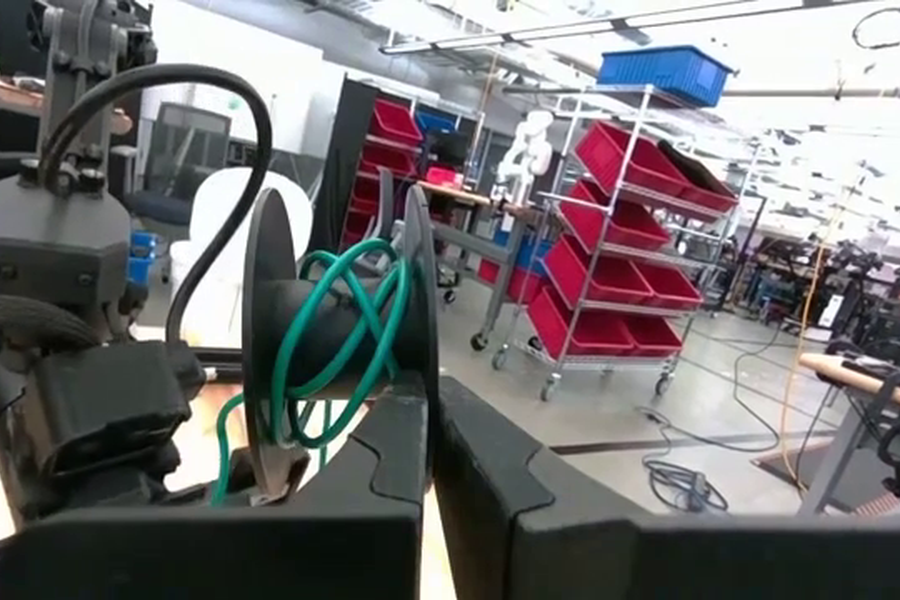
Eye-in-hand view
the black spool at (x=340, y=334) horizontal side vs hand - left
